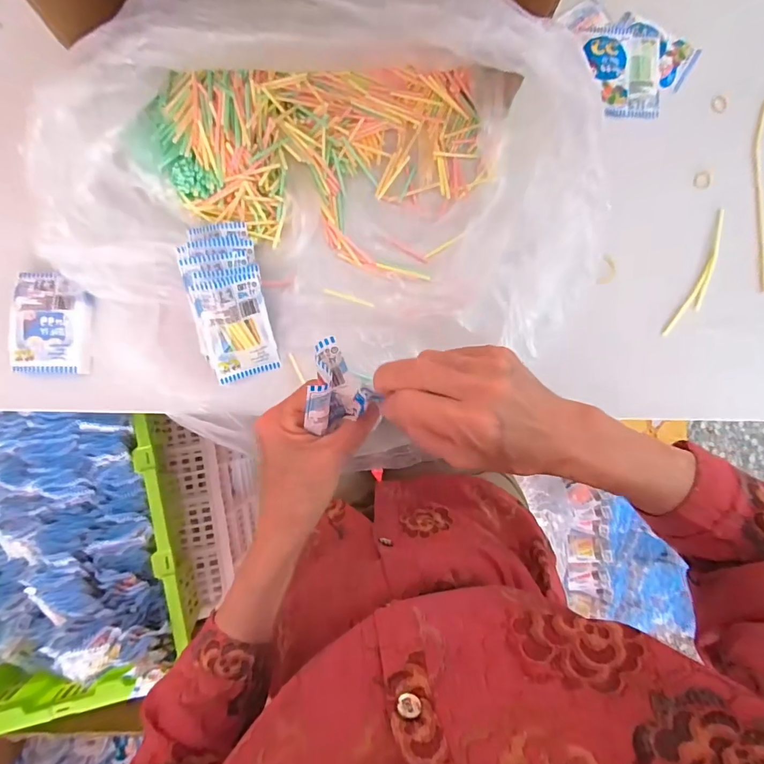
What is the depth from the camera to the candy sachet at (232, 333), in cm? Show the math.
Opposite edges: (219, 274), (245, 378)
Actual span parallel to the image plane ≈ 10.9 cm
Span in the image = √((245 - 219)² + (378 - 274)²) = 107 px
Focal length ≈ 430 px
Distance from the camera = focal length × actual span / span in the image = 430 × 10.9 / 107 = 43.8 cm
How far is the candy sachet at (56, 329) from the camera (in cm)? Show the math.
Opposite edges: (50, 271), (50, 375)
Actual span parallel to the image plane ≈ 10.6 cm
Span in the image = 375 - 271 = 104 px
Distance from the camera = focal length × actual span / span in the image = 430 × 10.6 / 104 = 43.8 cm
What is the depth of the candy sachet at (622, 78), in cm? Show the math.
Opposite edges: (617, 25), (617, 117)
Actual span parallel to the image plane ≈ 11.4 cm
Span in the image = 117 - 25 = 92 px
Distance from the camera = focal length × actual span / span in the image = 430 × 11.4 / 92 = 53.3 cm
